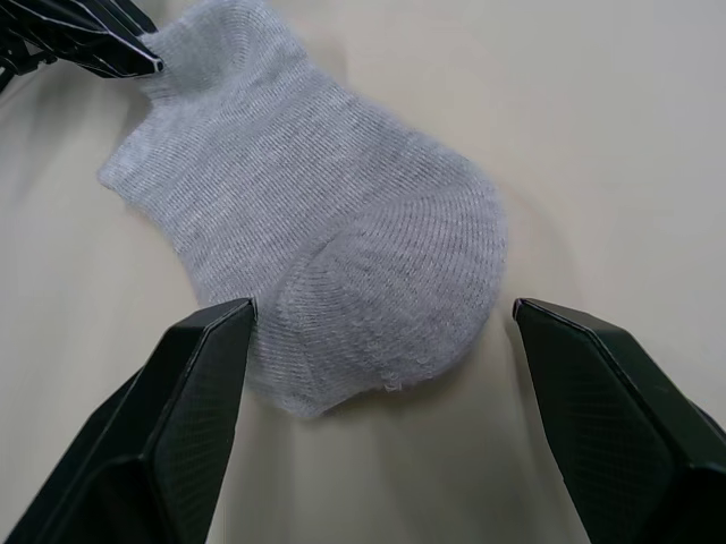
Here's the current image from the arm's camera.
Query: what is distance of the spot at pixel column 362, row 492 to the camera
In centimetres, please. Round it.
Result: About 10 cm
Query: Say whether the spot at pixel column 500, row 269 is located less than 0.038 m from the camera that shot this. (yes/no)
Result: No
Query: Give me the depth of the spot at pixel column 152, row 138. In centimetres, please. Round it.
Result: About 17 cm
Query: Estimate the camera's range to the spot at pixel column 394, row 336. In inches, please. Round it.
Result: About 4 in
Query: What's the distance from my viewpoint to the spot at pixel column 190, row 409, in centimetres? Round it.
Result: About 7 cm
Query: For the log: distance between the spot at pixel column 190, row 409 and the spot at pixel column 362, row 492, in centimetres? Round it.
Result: About 6 cm
